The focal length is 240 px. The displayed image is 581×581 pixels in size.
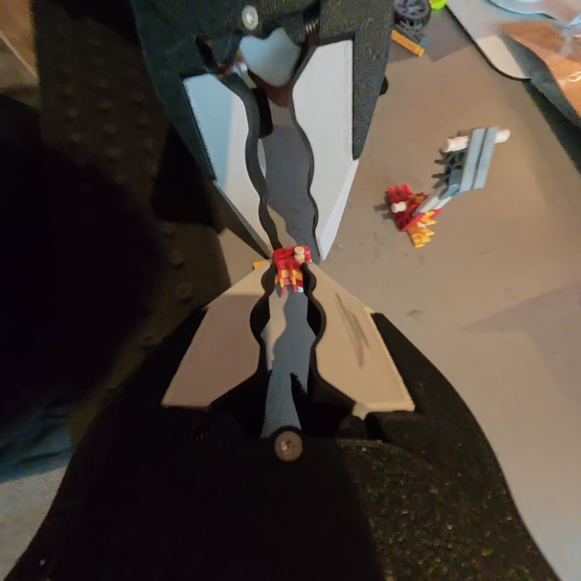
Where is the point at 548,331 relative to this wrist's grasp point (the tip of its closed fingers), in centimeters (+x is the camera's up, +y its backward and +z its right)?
(-4.4, -1.8, 18.0)

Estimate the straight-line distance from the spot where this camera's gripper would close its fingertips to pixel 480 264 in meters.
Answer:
0.144

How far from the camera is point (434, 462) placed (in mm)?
52

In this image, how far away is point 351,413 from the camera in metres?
0.066

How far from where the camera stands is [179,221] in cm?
15.7

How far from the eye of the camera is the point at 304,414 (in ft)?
0.487

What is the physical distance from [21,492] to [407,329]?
119.0 cm

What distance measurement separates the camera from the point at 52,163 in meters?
0.163

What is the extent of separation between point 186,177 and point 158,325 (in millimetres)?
102

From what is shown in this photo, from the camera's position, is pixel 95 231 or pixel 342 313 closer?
pixel 342 313

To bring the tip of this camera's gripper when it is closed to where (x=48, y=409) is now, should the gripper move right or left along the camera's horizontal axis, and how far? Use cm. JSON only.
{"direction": "left", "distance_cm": 22.5}

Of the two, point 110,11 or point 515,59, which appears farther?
point 515,59

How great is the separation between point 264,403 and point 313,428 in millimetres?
33

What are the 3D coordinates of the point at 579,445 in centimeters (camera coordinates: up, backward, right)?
(-9.6, -15.1, 17.9)

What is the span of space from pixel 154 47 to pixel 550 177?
29.5cm

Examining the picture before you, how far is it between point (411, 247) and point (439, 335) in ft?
0.217

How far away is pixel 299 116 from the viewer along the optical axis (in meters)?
0.106

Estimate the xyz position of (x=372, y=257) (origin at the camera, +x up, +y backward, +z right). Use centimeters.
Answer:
(2.4, -17.9, 6.0)

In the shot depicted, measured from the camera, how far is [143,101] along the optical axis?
0.583 ft

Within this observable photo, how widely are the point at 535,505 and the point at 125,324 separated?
25.8 cm

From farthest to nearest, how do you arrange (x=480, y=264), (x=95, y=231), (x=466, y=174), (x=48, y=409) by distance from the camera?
(x=48, y=409) > (x=480, y=264) > (x=95, y=231) > (x=466, y=174)

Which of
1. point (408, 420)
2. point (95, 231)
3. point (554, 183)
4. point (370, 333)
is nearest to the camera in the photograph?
point (408, 420)

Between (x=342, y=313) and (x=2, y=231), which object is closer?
(x=342, y=313)

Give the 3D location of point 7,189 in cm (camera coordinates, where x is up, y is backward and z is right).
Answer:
(6.6, -16.0, -18.6)

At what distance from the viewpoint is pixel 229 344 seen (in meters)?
0.080

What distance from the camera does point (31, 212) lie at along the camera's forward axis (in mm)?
166

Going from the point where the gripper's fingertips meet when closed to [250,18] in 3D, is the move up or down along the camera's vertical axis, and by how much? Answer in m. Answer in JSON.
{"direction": "up", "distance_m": 0.082}
